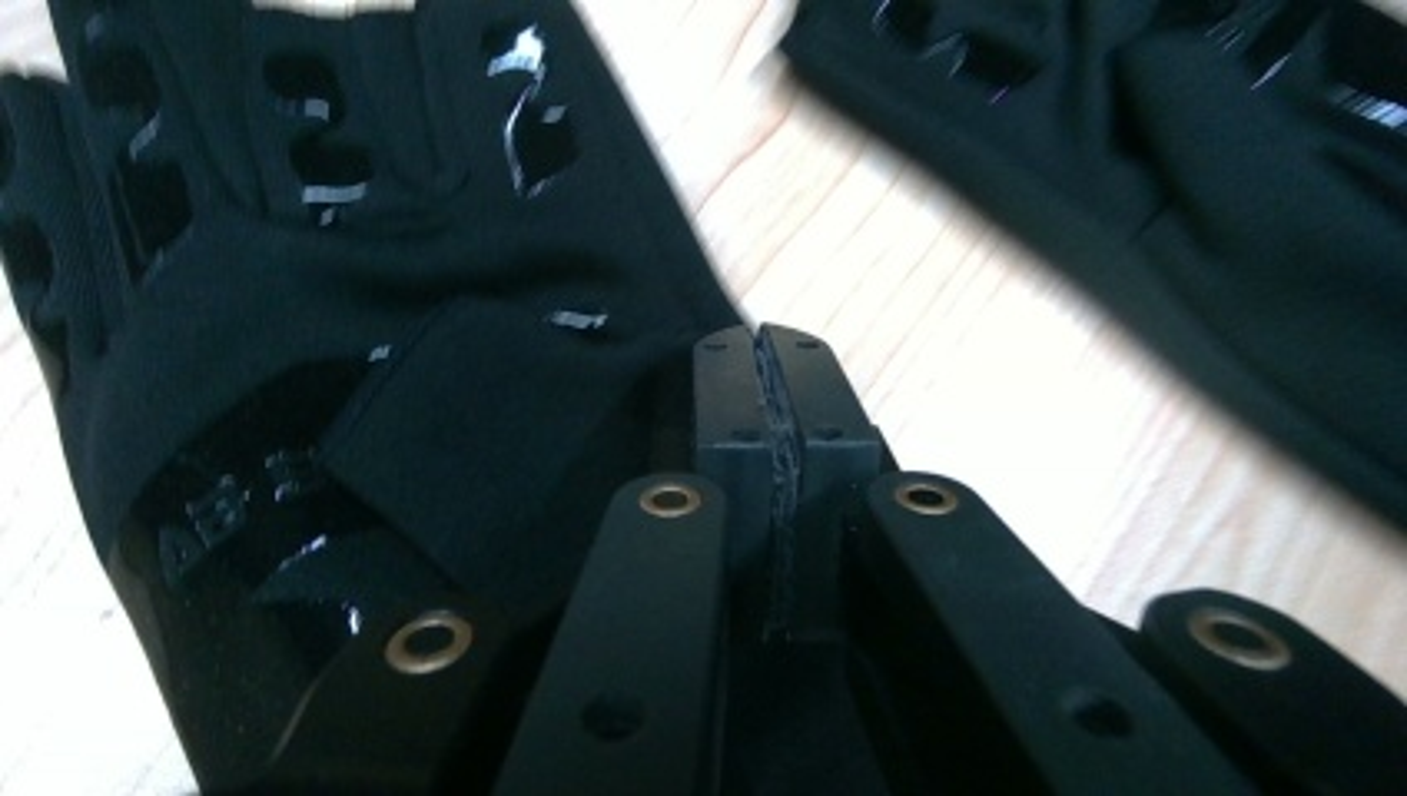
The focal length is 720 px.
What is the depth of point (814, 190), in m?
0.136
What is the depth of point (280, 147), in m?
0.111
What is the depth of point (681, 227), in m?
0.118
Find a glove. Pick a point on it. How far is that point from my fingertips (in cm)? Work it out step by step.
Where the fingertips would meet: pixel (769, 439), depth ≈ 11.2 cm
Glove: pixel (370, 296), depth ≈ 10.6 cm
Forward = object depth - fingertip depth = 10.6 - 11.2 = -0.6 cm
Right of the fingertips ≈ -6.0 cm
Down from the fingertips ≈ -2.1 cm
Straight-line distance = √(forward² + right² + down²) = √((-0.6)² + (-6.0)² + (-2.1)²) = 6.4 cm
